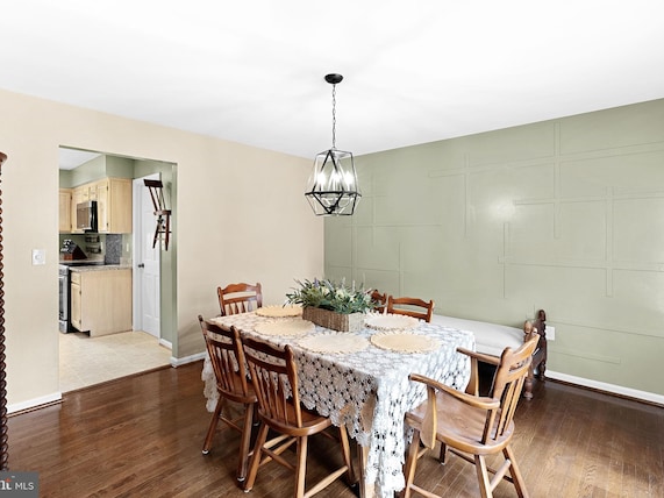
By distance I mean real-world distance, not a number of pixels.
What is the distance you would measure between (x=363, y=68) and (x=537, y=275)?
8.41ft

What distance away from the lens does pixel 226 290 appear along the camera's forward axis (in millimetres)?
3321

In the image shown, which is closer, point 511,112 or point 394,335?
point 394,335

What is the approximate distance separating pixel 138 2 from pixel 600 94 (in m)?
3.25

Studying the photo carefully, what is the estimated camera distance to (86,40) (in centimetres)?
210

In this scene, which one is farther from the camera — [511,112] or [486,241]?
[486,241]

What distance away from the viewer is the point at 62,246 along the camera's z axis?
6243mm

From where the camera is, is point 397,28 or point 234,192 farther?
point 234,192

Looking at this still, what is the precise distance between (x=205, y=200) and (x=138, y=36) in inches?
82.3

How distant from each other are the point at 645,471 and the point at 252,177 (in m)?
4.23

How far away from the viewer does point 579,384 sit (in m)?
3.40

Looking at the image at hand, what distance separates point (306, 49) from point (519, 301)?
3042 mm

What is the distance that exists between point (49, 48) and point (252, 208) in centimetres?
252

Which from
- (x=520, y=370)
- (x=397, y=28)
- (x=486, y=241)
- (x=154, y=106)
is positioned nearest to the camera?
(x=520, y=370)

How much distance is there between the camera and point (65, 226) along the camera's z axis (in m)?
5.91

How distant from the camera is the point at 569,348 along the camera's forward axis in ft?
11.3

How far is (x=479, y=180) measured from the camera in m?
3.94

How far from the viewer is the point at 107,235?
5675mm

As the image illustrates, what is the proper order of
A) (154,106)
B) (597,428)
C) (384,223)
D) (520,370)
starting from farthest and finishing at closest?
(384,223), (154,106), (597,428), (520,370)

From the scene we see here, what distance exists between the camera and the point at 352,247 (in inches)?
201

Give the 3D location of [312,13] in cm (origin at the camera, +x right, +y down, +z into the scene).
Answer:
(-10, -119, 188)

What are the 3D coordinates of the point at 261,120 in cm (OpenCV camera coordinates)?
(-68, -123, 355)

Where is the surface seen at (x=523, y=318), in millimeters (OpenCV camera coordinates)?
(1906, 688, 3695)
